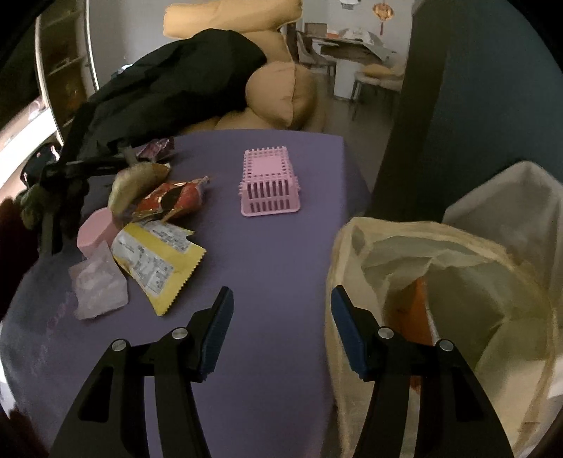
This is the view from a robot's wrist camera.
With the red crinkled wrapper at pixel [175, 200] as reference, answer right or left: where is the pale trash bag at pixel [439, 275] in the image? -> right
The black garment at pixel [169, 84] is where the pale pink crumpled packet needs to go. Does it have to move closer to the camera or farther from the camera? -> farther
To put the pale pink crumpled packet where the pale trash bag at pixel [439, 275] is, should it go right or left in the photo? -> right
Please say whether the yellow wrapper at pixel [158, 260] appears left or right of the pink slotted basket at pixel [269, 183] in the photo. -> left
